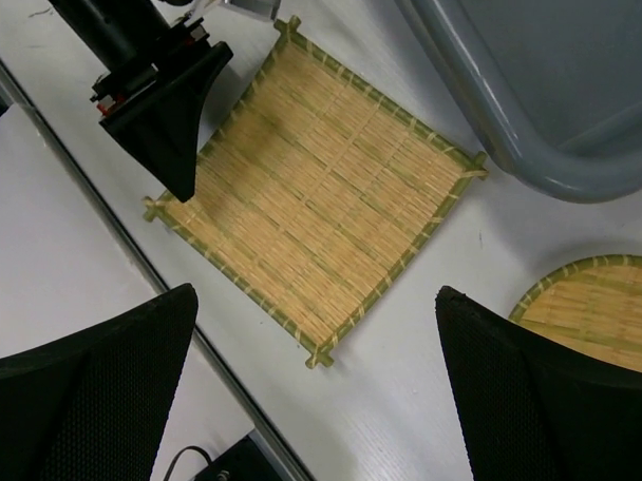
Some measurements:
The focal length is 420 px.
| closest between the spot at pixel 394,89 and the spot at pixel 506,327 | the spot at pixel 506,327 |
| deeper object, the spot at pixel 131,478 vs the spot at pixel 436,107 | the spot at pixel 436,107 |
| the spot at pixel 131,478 → the spot at pixel 436,107 length | 13.2 inches |
| 3D dist the spot at pixel 284,75 to the spot at pixel 506,327 | 13.1 inches |
| estimated depth of the spot at pixel 284,75 | 14.8 inches |
